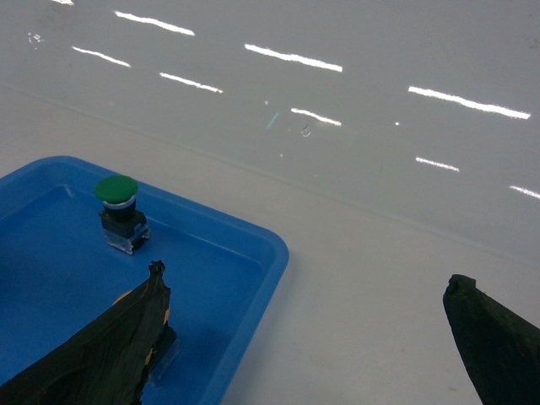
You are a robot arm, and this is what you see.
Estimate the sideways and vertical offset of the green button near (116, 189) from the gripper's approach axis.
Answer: 15.8 cm to the left, 6.7 cm down
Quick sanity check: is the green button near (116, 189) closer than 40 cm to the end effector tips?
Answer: yes
